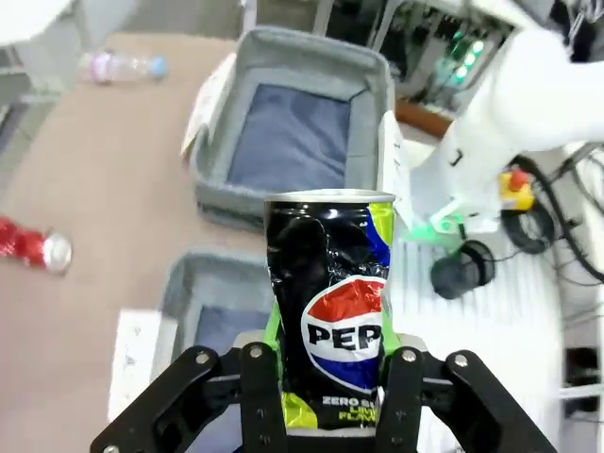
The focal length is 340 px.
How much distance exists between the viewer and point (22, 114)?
4.558 feet

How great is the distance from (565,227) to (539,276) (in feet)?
0.622

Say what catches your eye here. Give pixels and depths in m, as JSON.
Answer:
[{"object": "red can", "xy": [34, 246], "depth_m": 0.339}]

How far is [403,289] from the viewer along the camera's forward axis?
58.6 centimetres

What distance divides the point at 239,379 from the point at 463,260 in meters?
0.525

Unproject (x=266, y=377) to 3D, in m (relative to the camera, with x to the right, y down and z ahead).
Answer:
(-0.011, 0.044, 0.097)

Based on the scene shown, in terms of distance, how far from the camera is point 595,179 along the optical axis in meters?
0.651

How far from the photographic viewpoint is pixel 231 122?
0.472 m

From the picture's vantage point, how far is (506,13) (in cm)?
116.7

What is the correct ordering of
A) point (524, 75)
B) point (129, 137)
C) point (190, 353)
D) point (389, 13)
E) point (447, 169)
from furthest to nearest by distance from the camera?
1. point (389, 13)
2. point (447, 169)
3. point (129, 137)
4. point (524, 75)
5. point (190, 353)

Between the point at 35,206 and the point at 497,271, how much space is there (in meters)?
0.836

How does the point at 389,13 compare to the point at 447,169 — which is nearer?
the point at 447,169

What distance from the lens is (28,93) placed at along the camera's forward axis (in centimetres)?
143.5

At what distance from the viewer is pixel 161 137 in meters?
0.471

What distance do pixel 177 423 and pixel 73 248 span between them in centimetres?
40.6

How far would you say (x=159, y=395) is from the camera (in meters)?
0.086

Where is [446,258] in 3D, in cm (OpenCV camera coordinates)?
(25.9, 4.7, 57.4)
